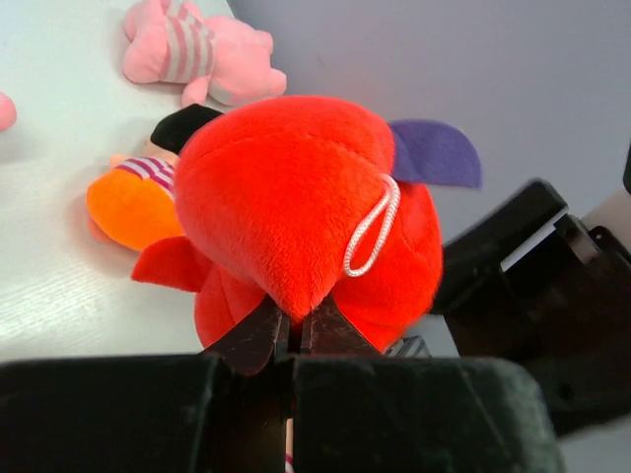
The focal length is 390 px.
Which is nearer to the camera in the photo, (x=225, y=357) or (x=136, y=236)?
(x=225, y=357)

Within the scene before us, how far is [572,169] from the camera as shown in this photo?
47.9 cm

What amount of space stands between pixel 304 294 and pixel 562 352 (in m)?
0.140

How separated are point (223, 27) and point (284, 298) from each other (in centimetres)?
46.1

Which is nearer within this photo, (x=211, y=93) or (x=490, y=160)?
(x=211, y=93)

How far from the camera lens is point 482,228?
20.1cm

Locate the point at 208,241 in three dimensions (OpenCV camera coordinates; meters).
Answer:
(-0.035, 0.000, 0.123)

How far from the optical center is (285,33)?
0.634 meters

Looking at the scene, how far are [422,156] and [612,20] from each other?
0.457 meters

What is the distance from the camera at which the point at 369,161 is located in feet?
0.390

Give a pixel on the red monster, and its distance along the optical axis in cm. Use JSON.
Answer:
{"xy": [296, 197], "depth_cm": 11.0}

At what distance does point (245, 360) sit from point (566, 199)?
0.540 meters

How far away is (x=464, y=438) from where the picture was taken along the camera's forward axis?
30 millimetres

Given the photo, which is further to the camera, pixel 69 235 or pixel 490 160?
pixel 490 160

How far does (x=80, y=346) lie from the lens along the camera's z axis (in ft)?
1.016

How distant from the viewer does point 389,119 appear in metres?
0.584

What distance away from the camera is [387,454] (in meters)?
0.029

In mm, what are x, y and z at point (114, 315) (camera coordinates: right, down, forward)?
(-179, 65, 336)
